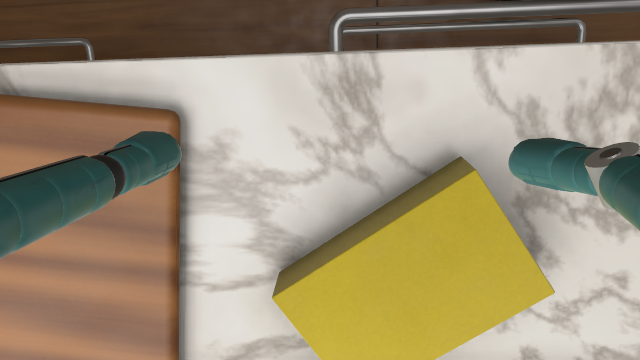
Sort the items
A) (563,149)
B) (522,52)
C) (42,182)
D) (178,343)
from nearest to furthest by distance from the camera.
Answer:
(42,182) < (563,149) < (522,52) < (178,343)

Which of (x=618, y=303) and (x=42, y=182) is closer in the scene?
(x=42, y=182)

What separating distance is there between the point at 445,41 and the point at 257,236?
957mm

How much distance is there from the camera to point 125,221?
30.0cm

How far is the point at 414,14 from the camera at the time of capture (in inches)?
14.74

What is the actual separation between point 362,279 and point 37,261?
8.24 inches

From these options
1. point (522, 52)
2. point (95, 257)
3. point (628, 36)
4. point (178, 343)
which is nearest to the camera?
point (522, 52)

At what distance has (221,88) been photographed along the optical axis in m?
0.290

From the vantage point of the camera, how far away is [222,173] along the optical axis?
304mm

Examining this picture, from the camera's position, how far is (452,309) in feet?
0.929

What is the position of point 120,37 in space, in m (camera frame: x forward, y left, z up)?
(1.164, 0.484, 0.346)

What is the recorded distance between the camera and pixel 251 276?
0.322 meters

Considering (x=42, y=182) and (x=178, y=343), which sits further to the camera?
(x=178, y=343)

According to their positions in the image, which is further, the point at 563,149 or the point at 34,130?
the point at 34,130

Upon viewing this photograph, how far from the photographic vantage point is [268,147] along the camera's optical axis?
0.298 metres

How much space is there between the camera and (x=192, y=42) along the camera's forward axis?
1160 mm

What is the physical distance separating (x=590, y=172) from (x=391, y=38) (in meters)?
1.072

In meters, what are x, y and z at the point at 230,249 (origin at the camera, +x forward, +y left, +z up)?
(0.318, 0.059, -0.046)

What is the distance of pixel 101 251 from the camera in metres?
0.306

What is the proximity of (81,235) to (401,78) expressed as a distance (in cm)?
22.2

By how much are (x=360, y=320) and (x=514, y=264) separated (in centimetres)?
9.5

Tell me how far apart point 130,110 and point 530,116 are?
238mm

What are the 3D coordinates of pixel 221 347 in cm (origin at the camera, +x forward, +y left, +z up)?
(33.8, 6.9, -11.8)
